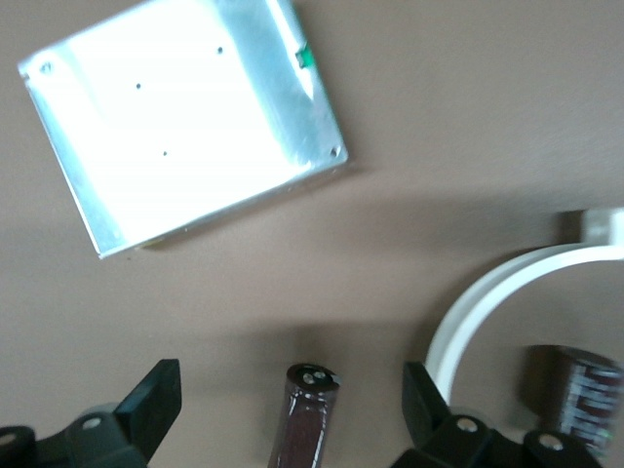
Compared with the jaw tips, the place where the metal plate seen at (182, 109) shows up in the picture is higher.
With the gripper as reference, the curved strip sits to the right.
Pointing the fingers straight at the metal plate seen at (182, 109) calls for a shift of 0.051 m to the left and 0.120 m up.
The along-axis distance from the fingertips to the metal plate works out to 0.020 m.
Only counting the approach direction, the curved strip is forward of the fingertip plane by 0.025 m.
